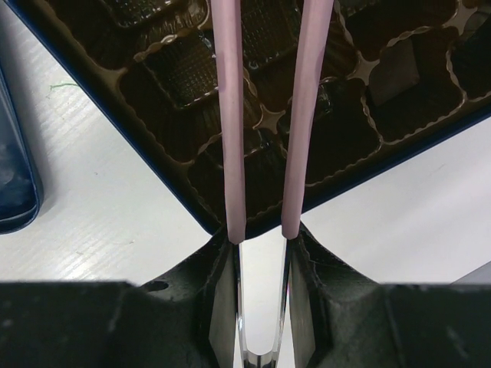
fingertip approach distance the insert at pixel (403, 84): 0.06 metres
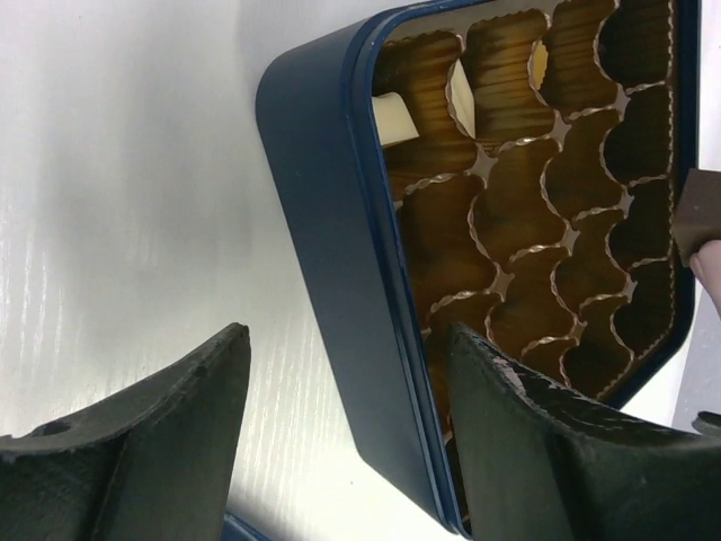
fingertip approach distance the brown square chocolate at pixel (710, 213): 0.04 metres
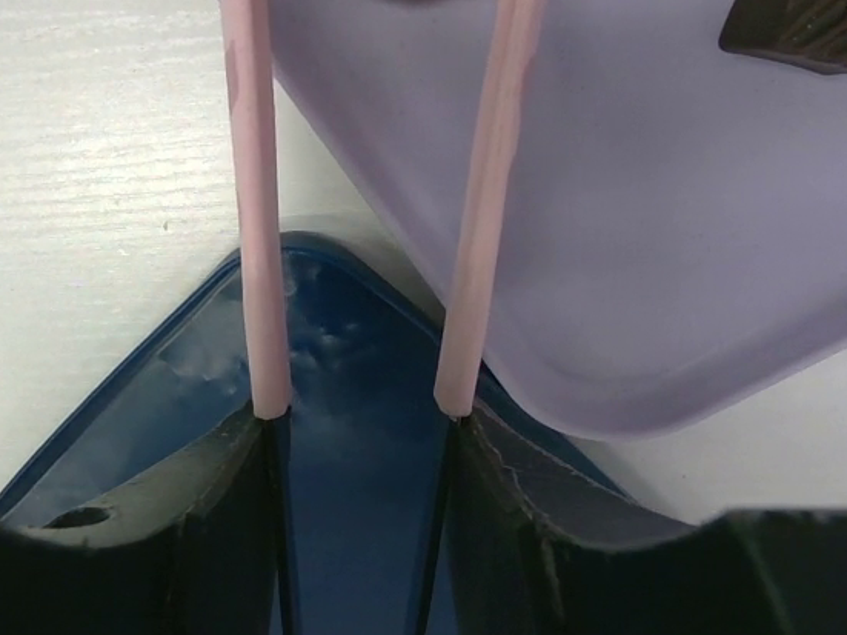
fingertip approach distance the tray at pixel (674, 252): 0.03 metres
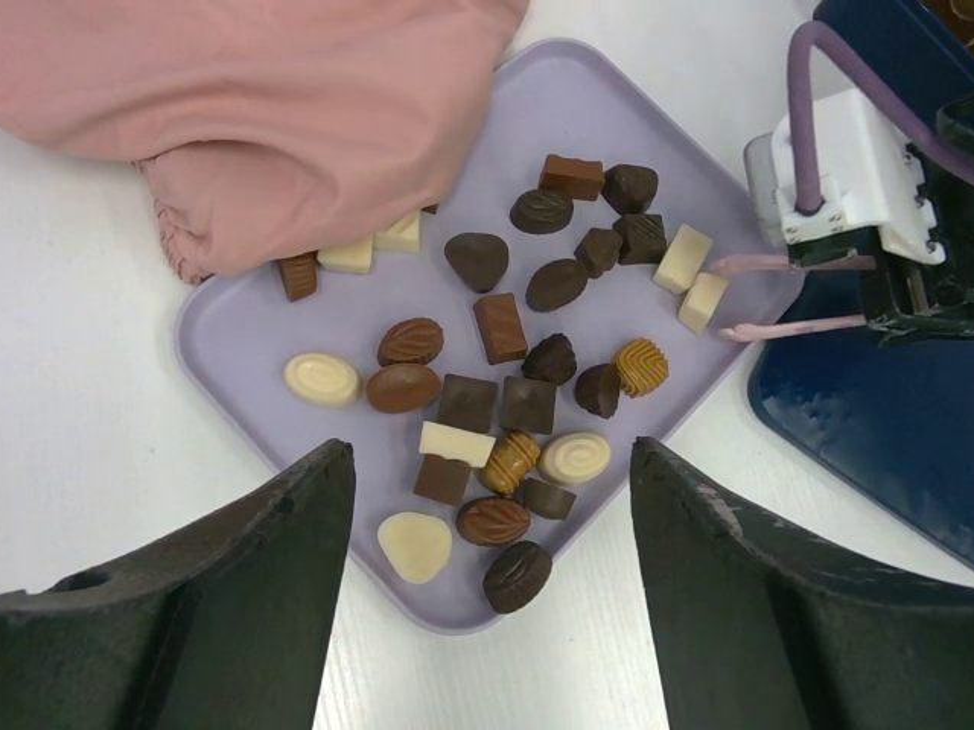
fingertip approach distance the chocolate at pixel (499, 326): 0.15 metres
